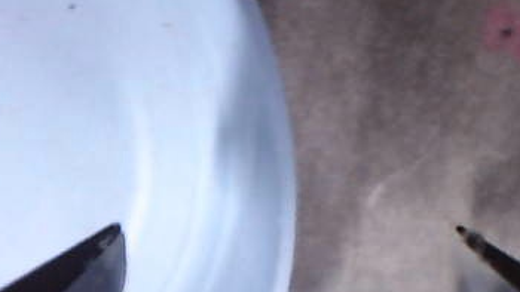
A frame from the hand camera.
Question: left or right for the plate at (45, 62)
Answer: Left

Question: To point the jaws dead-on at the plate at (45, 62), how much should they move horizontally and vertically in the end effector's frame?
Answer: 2.5 inches left; 0.9 inches up

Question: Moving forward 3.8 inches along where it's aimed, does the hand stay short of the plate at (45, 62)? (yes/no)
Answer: No

